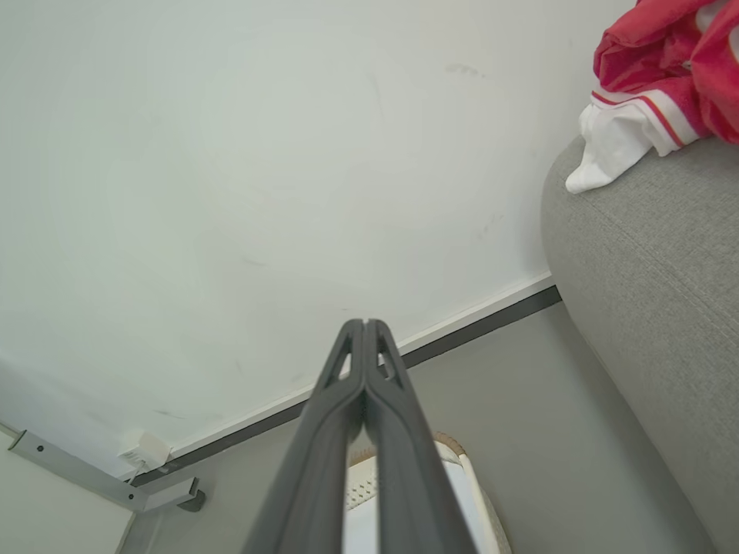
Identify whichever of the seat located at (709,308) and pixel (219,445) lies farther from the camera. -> pixel (219,445)
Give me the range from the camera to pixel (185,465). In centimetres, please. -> 97 centimetres
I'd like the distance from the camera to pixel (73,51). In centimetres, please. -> 48 centimetres
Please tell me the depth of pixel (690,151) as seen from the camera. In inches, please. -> 11 inches
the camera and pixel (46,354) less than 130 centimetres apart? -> yes
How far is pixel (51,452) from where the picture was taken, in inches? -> 29 inches
